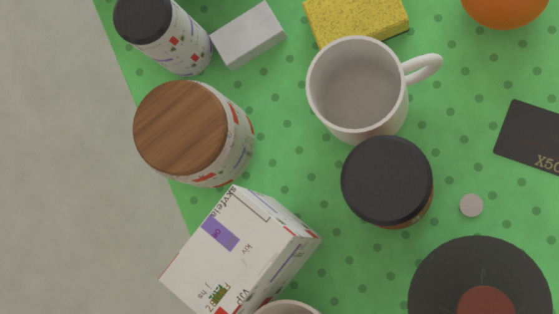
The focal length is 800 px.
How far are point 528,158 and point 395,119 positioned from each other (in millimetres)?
134

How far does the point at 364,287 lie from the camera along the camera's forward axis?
2.431 ft

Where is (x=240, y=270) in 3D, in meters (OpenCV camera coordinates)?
(-0.029, 0.086, 0.605)

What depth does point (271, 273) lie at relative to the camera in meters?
0.629

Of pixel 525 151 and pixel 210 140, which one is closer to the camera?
pixel 210 140

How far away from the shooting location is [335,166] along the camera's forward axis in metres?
0.759

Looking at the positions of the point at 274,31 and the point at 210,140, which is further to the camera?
the point at 274,31

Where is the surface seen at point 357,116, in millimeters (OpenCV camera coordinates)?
(74, -38, 757)

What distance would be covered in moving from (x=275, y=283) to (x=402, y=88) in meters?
0.197

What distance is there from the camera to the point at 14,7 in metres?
1.796

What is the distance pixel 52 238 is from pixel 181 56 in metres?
1.095

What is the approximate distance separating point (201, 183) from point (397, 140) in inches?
7.46

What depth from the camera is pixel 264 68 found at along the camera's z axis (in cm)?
78.4

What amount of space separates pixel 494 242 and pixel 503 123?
26.4 cm

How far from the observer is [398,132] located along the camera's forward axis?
29.59 inches

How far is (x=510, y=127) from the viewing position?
2.400 feet

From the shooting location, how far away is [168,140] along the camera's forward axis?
0.682 meters

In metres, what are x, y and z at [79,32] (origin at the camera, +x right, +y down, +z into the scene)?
(-0.439, -0.274, 1.758)

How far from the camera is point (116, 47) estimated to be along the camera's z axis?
32.17 inches

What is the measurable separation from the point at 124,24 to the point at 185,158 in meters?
0.124
